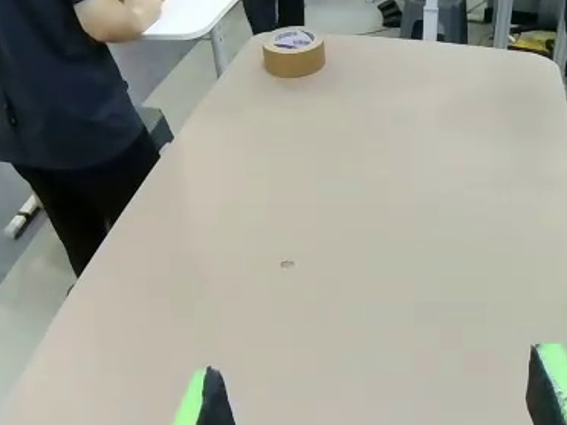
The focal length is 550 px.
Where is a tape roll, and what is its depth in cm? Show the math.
Location: (295, 54)
Endpoints: (263, 52), (324, 52)
Span in pixels = 324 - 263 = 61 px
True span ~ 10.4 cm
Depth = focal length * true span / span in pixels = 550 * 10.4 / 61 = 93.8 cm
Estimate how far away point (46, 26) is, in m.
0.84
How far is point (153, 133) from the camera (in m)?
1.68
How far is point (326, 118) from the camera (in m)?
0.83
